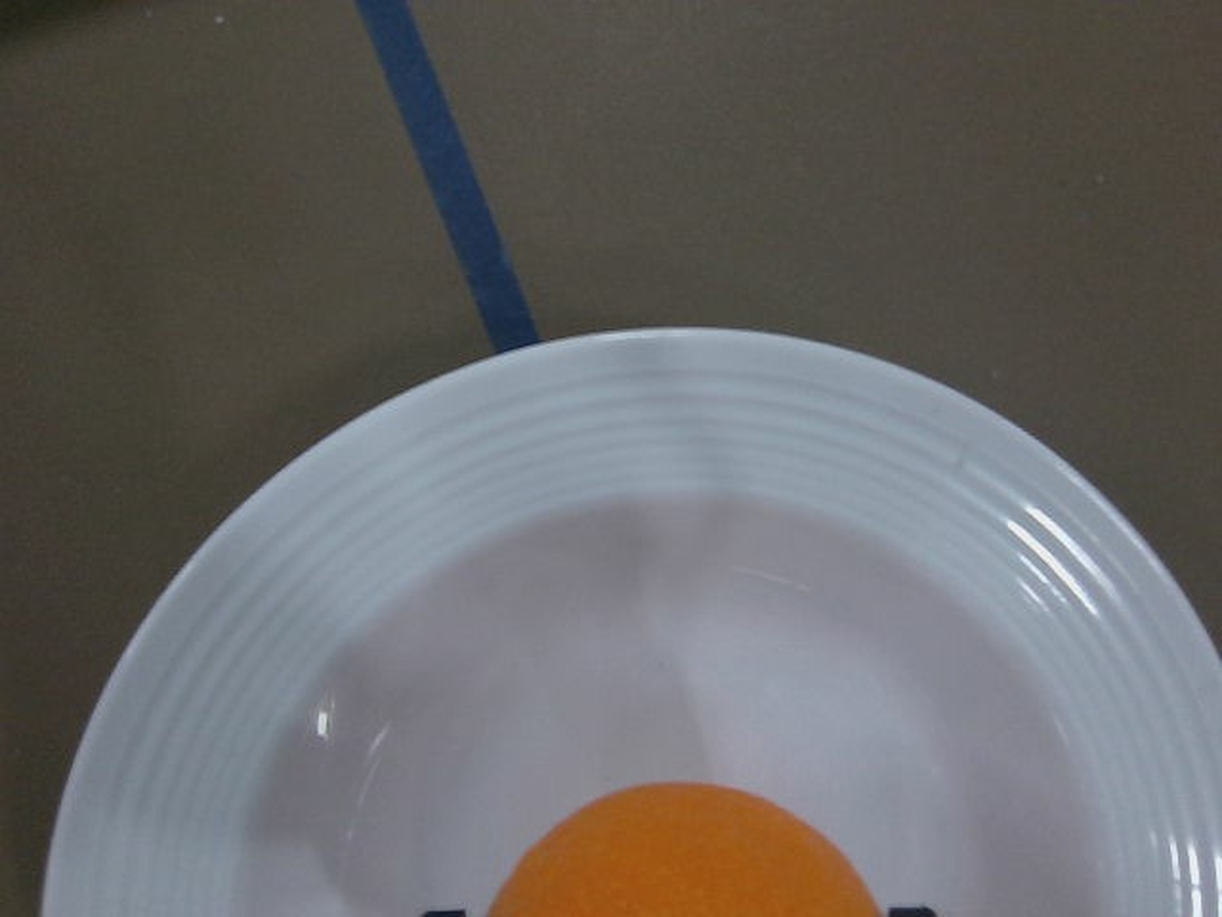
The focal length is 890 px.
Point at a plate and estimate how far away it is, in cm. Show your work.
Pixel: (766, 564)
Edges: (146, 622), (1198, 622)
Apparent size = 1198 − 146 = 1052 px
Physical size ≈ 18.5 cm
Depth = focal length × physical size ÷ apparent size = 890 × 18.5 ÷ 1052 = 15.7 cm
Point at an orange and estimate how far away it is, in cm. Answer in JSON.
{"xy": [659, 849], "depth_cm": 14.1}
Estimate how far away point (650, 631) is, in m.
0.18
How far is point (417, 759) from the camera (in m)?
0.17
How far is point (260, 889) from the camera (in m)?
0.16
